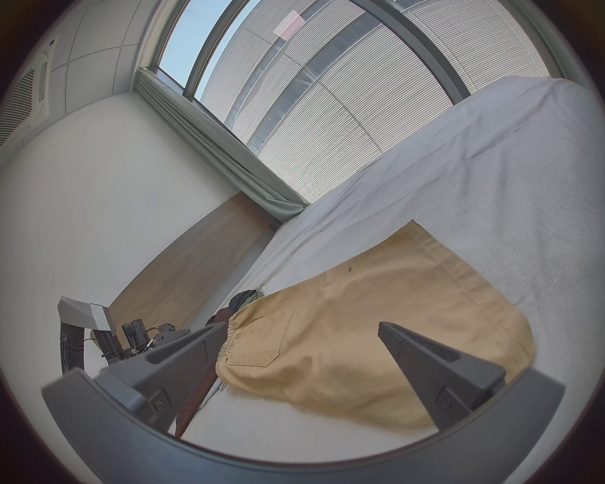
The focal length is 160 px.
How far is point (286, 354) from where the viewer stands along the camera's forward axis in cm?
21.3

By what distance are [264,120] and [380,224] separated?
122.5cm

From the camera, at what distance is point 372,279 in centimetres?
22.1

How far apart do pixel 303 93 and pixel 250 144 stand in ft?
1.907

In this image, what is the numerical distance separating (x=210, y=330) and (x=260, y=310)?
312mm

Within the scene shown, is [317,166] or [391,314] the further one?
[317,166]

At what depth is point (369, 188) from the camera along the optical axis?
54.7 cm

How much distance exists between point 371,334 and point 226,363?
0.289 meters

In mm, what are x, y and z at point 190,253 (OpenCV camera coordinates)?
(-691, 70, 898)

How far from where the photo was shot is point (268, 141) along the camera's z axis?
1135 millimetres

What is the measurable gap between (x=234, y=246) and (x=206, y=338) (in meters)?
1.128

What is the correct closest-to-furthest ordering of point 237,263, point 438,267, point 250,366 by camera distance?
point 438,267, point 250,366, point 237,263

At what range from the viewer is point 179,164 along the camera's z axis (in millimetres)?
1094

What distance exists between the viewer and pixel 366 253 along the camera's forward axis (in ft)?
0.896

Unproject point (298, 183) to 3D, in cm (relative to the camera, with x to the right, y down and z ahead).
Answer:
(-2.5, -46.9, 125.1)

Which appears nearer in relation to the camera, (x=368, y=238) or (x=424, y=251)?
(x=424, y=251)

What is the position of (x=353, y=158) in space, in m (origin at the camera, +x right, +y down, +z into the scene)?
(0.355, -0.578, 1.024)

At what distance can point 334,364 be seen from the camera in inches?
6.06

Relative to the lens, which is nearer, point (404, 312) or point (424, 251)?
point (404, 312)

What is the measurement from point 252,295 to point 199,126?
1.400 m

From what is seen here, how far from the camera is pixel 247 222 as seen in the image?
4.155 ft

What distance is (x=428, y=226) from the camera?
0.712ft

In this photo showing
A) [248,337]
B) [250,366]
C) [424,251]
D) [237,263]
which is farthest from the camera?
[237,263]
